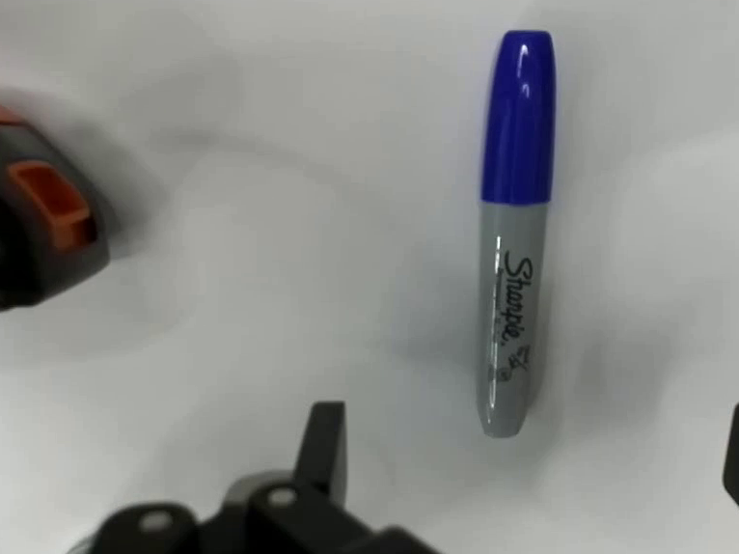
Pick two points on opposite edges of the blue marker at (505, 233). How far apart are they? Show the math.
Actual size: about 2.0 cm
Endpoints: (480, 232), (545, 236)
Size in the image = sqrt((545 - 480)^2 + (236 - 232)^2) = 65 px
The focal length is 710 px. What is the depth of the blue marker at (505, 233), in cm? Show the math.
Distance from the camera = focal length * actual size / size in the image = 710 * 2.0 / 65 = 21.8 cm
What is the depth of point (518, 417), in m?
0.247
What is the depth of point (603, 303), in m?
0.245
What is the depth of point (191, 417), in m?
0.254
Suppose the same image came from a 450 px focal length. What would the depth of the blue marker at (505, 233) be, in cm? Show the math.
Distance from the camera = focal length * actual size / size in the image = 450 * 2.0 / 65 = 13.8 cm
